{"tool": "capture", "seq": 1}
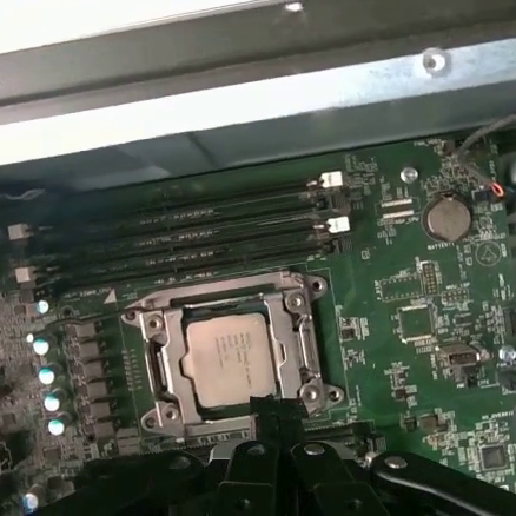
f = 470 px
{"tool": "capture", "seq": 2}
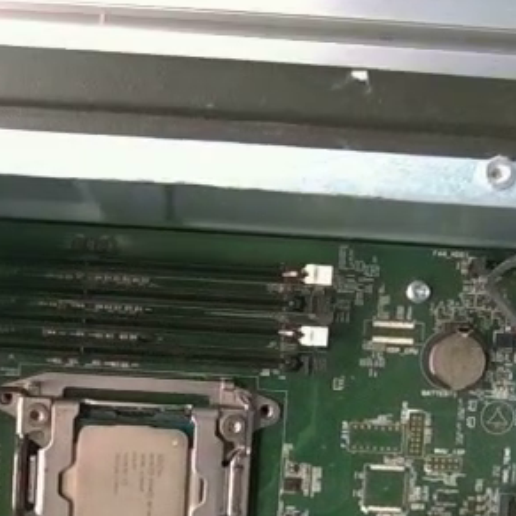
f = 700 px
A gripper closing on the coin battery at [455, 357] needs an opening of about 0.023 meters.
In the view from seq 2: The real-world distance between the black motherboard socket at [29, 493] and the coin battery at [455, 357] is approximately 0.161 meters.
